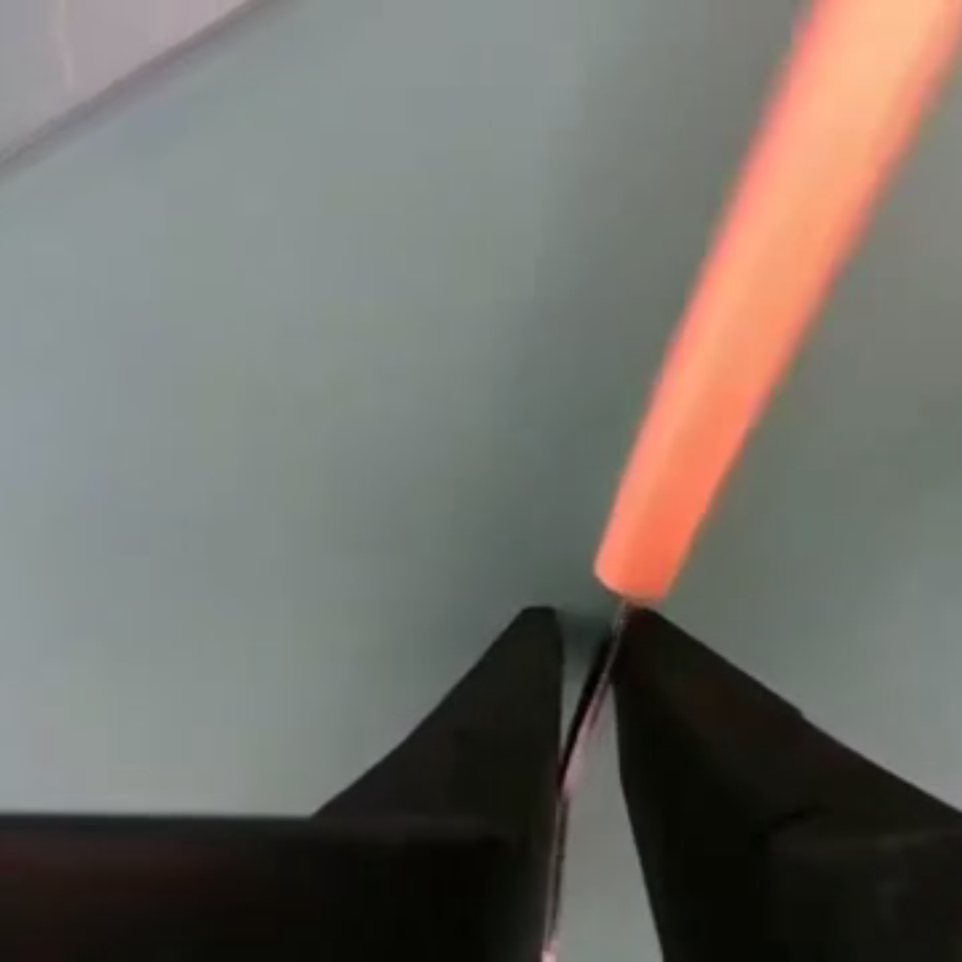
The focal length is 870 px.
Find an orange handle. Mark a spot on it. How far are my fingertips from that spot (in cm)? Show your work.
Where the fingertips would meet: at (580, 641), depth ~ 11.0 cm
Orange handle: at (875, 54), depth ~ 8.3 cm
Forward = object depth - fingertip depth = 8.3 - 11.0 = -2.7 cm
Right of the fingertips ~ 2.6 cm
Down from the fingertips ~ -6.1 cm
Straight-line distance = sqrt(forward**2 + right**2 + down**2) = sqrt((-2.7)**2 + 2.6**2 + (-6.1)**2) = 7.2 cm
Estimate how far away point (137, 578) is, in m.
0.11
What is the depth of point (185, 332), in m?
0.10
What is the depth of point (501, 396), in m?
0.10
